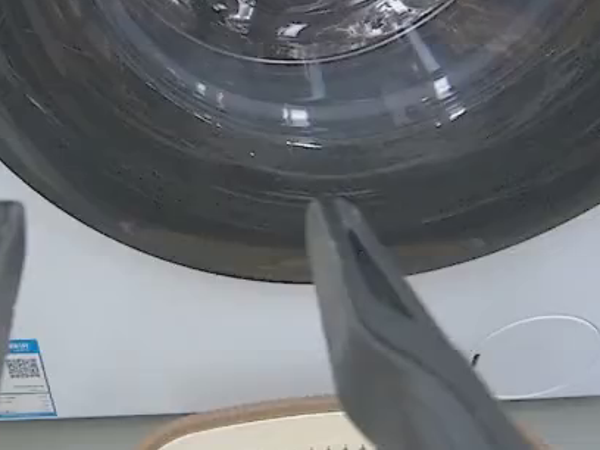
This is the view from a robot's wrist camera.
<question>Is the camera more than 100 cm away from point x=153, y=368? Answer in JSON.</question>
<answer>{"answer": false}</answer>
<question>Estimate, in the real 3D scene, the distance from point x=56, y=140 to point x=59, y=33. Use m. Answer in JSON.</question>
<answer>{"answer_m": 0.064}</answer>
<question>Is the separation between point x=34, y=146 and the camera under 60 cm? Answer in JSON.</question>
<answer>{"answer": true}</answer>
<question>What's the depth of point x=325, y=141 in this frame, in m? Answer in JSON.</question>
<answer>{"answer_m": 0.482}</answer>
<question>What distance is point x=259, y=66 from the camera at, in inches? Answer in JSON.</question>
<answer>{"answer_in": 18.6}</answer>
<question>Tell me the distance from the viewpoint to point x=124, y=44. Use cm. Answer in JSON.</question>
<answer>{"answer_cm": 42.3}</answer>
